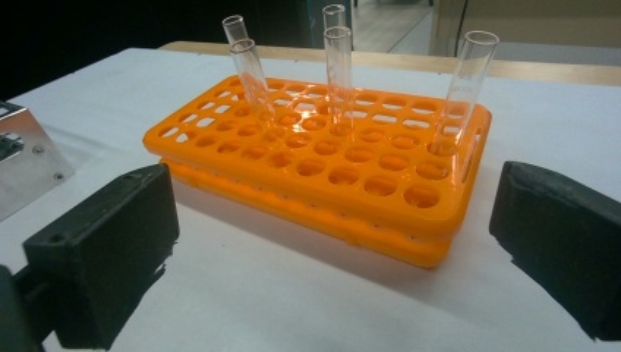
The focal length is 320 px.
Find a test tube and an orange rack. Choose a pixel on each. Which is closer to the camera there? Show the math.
Test tube: at (482, 40), depth: about 15.3 cm
Orange rack: at (363, 187), depth: about 17.9 cm
Comparison: 15.3 < 17.9
Answer: test tube
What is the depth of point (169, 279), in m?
0.206
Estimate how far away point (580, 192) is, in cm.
6.5
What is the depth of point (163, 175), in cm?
8.0
